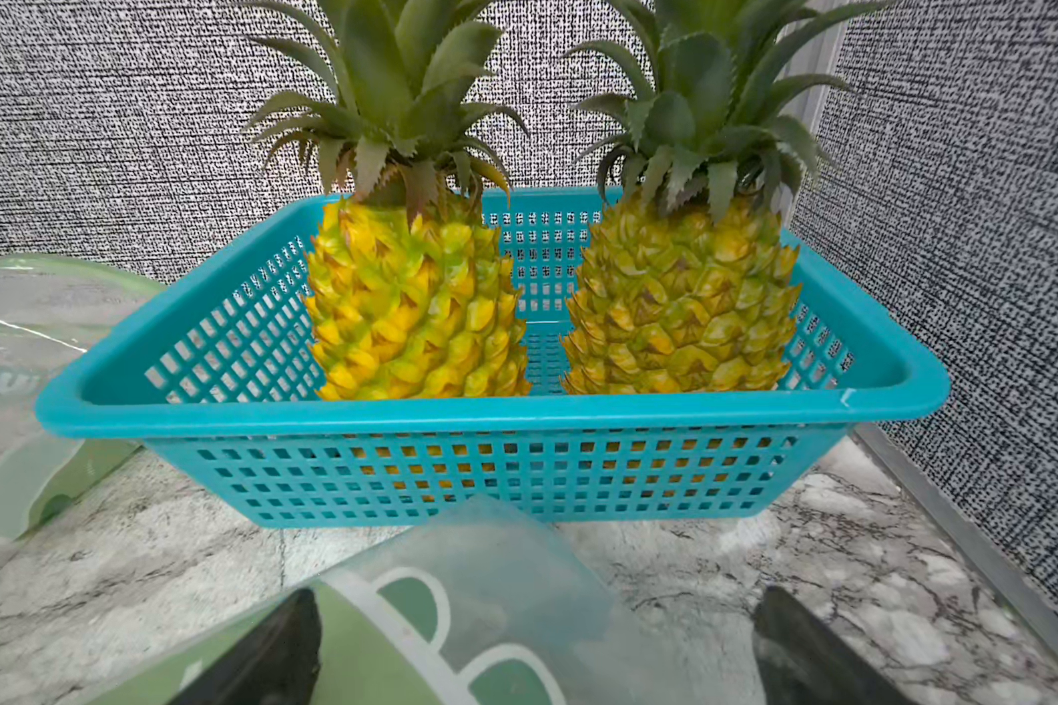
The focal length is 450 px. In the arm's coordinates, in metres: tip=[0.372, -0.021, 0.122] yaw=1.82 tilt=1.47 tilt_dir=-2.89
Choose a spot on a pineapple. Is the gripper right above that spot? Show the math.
Pineapple: at (682, 302)
Going straight down, the gripper lands: below the image
Gap right in the image ≈ 0.057 m
Gap up in the image ≈ 0.114 m
Image right, in the arm's axes = (cos(yaw), sin(yaw)) = (cos(1.82), sin(1.82)) = (-0.247, 0.969)
Image up, in the arm's axes = (-sin(yaw), cos(yaw)) = (-0.969, -0.247)
Move = gap right * image right + gap up * image up = 0.057 * (-0.247, 0.969) + 0.114 * (-0.969, -0.247) = (-0.125, 0.027) m
Target = tip + move = (0.372, -0.021) + (-0.125, 0.027) = (0.247, 0.006) m
Length of the move = sqrt((-0.125)^2 + 0.027^2) = 0.128 m
Lined up (within 0.02 m)? 0.128 >= 0.02, so no
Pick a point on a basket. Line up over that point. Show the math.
Basket: at (201, 380)
Going straight down, the gripper lands: below the image
Gap right in the image ≈ -0.181 m
Gap up in the image ≈ 0.137 m
Image right, in the arm's axes = (cos(yaw), sin(yaw)) = (cos(1.82), sin(1.82)) = (-0.247, 0.969)
Image up, in the arm's axes = (-sin(yaw), cos(yaw)) = (-0.969, -0.247)
Move = gap right * image right + gap up * image up = -0.181 * (-0.247, 0.969) + 0.137 * (-0.969, -0.247) = (-0.088, -0.209) m
Target = tip + move = (0.372, -0.021) + (-0.088, -0.209) = (0.284, -0.230) m
Length of the move = sqrt((-0.088)^2 + (-0.209)^2) = 0.227 m
Lined up before moving (within 0.02 m)? 0.227 >= 0.02, so no
